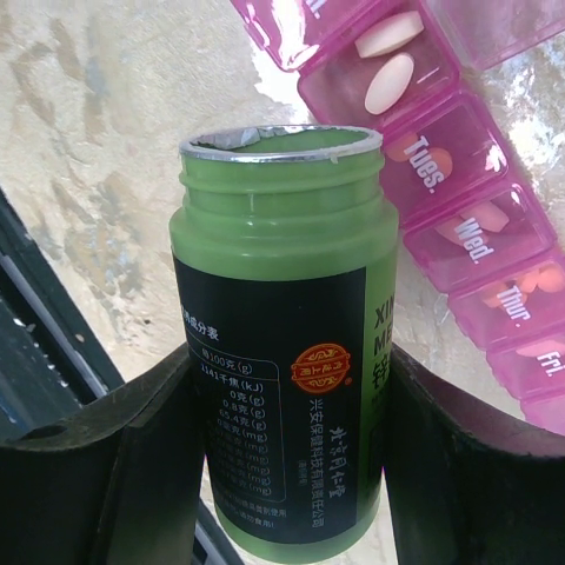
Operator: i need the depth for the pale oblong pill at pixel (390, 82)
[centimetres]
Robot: 12.6cm.
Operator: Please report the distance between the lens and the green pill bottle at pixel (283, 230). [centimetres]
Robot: 8.2cm.
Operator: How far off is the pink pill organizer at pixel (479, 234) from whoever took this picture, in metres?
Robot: 0.143m.
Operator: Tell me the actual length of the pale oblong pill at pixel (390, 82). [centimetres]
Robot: 1.9cm.
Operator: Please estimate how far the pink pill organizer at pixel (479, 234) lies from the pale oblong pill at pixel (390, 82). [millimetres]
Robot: 53mm.
